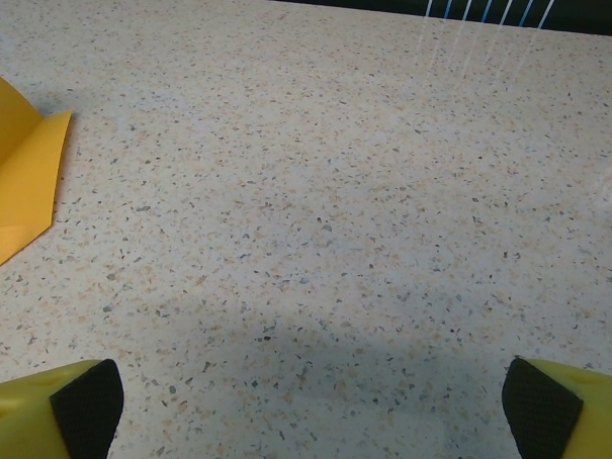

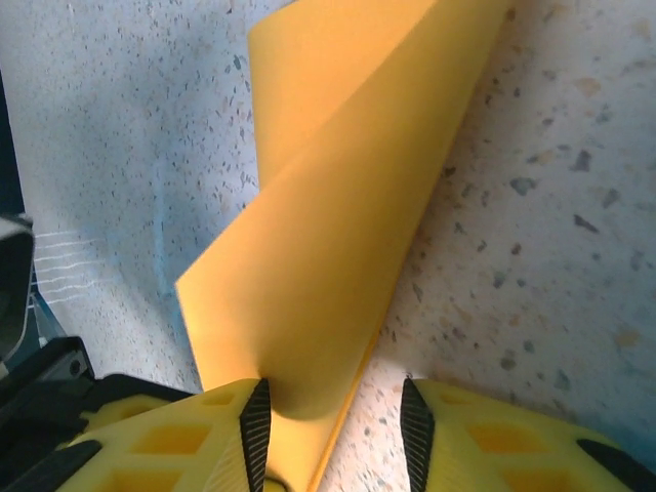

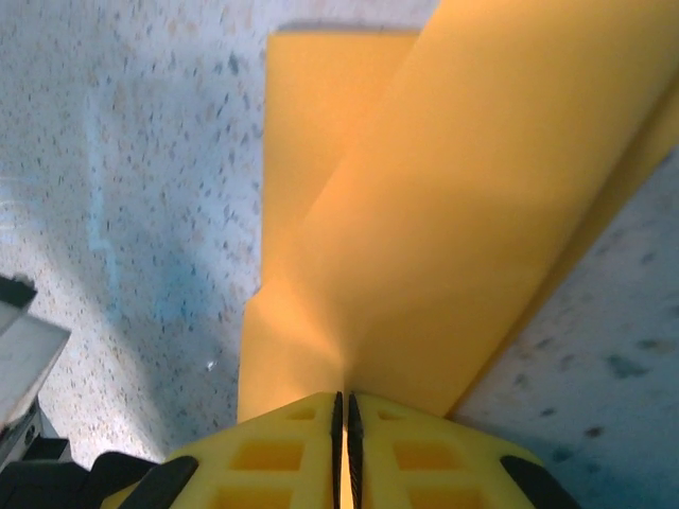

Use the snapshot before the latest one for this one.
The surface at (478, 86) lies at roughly 0.074 meters from the camera.
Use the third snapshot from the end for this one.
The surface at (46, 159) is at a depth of 0.234 meters.
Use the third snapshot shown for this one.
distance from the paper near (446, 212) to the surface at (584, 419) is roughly 0.038 meters
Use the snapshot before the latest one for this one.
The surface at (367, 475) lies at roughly 0.115 meters from the camera.
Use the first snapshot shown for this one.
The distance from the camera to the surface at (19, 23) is 0.345 meters.
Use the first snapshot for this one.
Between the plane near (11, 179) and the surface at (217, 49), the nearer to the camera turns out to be the plane near (11, 179).
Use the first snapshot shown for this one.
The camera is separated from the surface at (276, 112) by 0.278 meters.
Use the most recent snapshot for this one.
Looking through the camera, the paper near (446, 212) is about 0.066 meters away.
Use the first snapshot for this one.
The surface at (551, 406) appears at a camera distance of 0.076 meters.
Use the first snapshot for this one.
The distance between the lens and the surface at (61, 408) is 0.073 meters.
